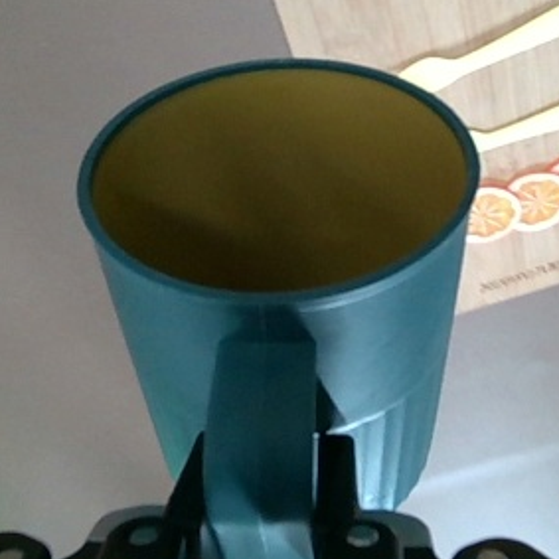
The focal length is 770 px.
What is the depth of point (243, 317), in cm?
13.0
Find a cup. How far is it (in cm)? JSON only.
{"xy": [277, 204], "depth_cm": 19.1}
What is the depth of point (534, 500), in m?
0.925
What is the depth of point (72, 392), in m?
0.682
